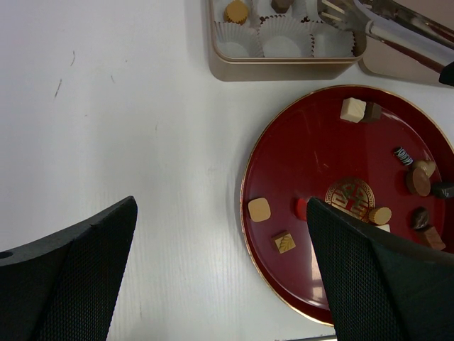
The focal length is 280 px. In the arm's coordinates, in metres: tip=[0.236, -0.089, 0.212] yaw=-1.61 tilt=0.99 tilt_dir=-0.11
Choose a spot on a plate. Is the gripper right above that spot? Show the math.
Plate: at (312, 156)
Spot straight below the gripper: (205, 204)
Offset right in the picture ≈ 0.138 m
Offset up in the picture ≈ 0.061 m
Picture right, in the arm's axes = (cos(yaw), sin(yaw)) = (cos(-1.61), sin(-1.61)) = (-0.039, -0.999)
Picture up, in the arm's axes = (-sin(yaw), cos(yaw)) = (0.999, -0.039)
Move = offset right × picture right + offset up × picture up = 0.138 × (-0.039, -0.999) + 0.061 × (0.999, -0.039) = (0.056, -0.140) m
Goal = tip + move = (0.236, -0.089) + (0.056, -0.140) = (0.292, -0.229) m
Length of the move = √(0.056² + (-0.140)²) = 0.151 m
Lined up (within 0.02 m)? 0.151 ≥ 0.02, so no
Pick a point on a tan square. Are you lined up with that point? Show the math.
Tan square: at (259, 209)
Spot straight below the gripper: (205, 204)
Offset right in the picture ≈ 0.066 m
Offset up in the picture ≈ -0.005 m
Picture right, in the arm's axes = (cos(yaw), sin(yaw)) = (cos(-1.61), sin(-1.61)) = (-0.039, -0.999)
Picture up, in the arm's axes = (-sin(yaw), cos(yaw)) = (0.999, -0.039)
Move = offset right × picture right + offset up × picture up = 0.066 × (-0.039, -0.999) + (-0.005) × (0.999, -0.039) = (-0.008, -0.066) m
Goal = tip + move = (0.236, -0.089) + (-0.008, -0.066) = (0.228, -0.155) m
Length of the move = √((-0.008)² + (-0.066)²) = 0.066 m
Lined up (within 0.02 m)? 0.066 ≥ 0.02, so no
